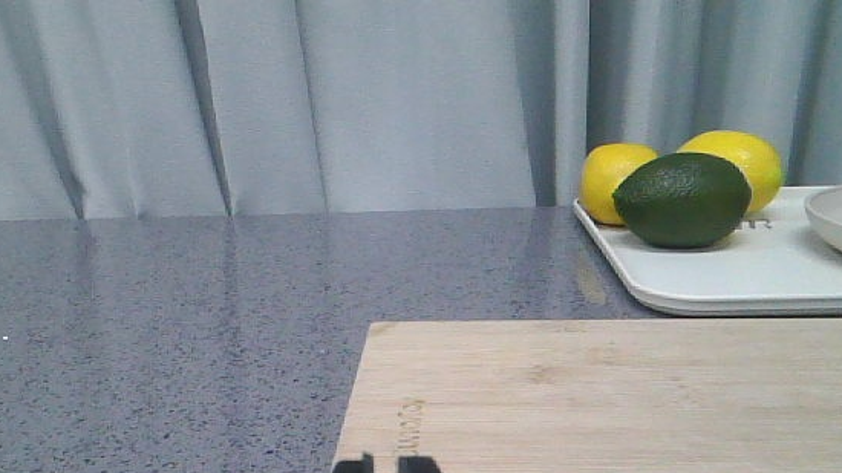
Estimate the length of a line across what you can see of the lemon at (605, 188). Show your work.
Physical size ~ 6.2 cm
Opposite edges: (592, 216), (629, 142)
Apparent size = sqrt((629 - 592)**2 + (216 - 142)**2) = 83 px
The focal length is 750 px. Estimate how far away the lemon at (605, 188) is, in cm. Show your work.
Depth = focal length * physical size / apparent size = 750 * 6.2 / 83 = 56.0 cm
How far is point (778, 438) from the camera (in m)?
0.268
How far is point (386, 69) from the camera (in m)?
0.637
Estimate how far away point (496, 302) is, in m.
0.454
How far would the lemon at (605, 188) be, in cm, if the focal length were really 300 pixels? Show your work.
Depth = focal length * physical size / apparent size = 300 * 6.2 / 83 = 22.4 cm
